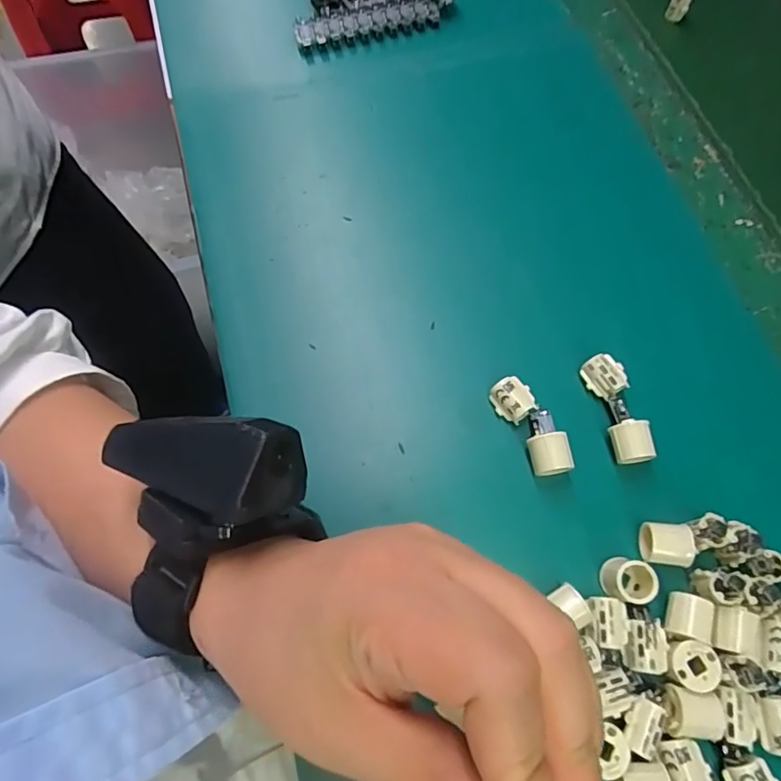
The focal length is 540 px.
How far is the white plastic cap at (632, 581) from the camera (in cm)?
25.5
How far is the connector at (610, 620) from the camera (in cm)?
24.8
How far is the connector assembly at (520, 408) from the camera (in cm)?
28.4
